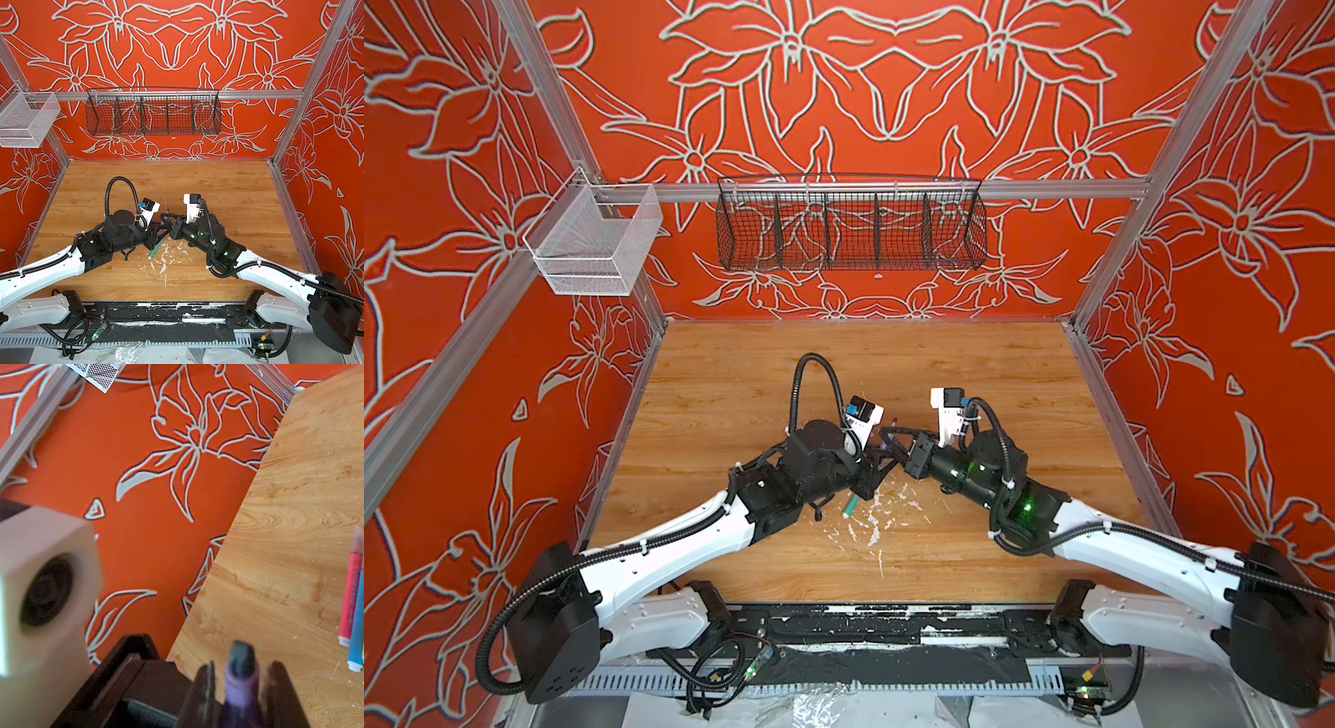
### Figure out the depth difference between the surface at (219, 411) and the closer surface at (316, 401)
10.7 cm

### Please report the distance between the lens and the surface at (298, 531).
49.9 cm

### How much extra depth does the surface at (235, 411) have over the surface at (233, 631)?
21.0 cm

### If I'm looking through this camera, how far away is the surface at (328, 570)?
40.9 cm

### What is the Euclidean distance between the surface at (233, 631) and the surface at (328, 570)?
19.4 cm

### Looking at this photo, what's the depth of the surface at (229, 393)?
74.1 cm

